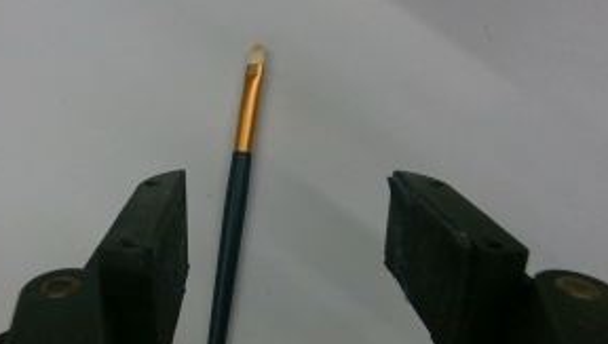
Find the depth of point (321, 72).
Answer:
It's roughly 7.3 inches from the lens.
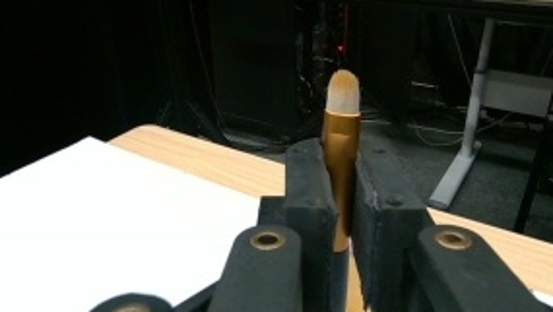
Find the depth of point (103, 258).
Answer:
It's roughly 16.6 inches from the lens.
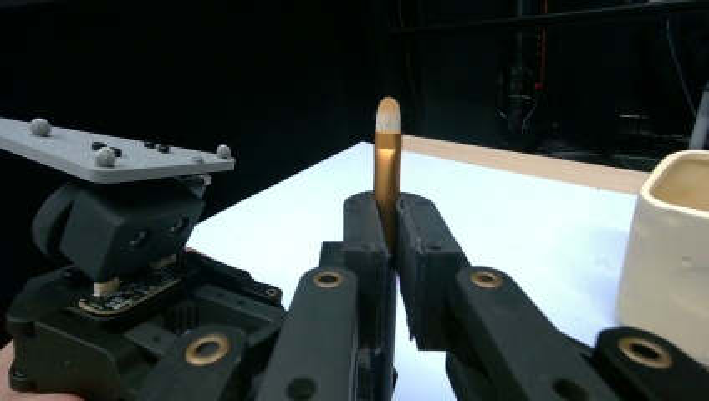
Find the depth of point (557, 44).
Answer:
It's roughly 70.4 inches from the lens.
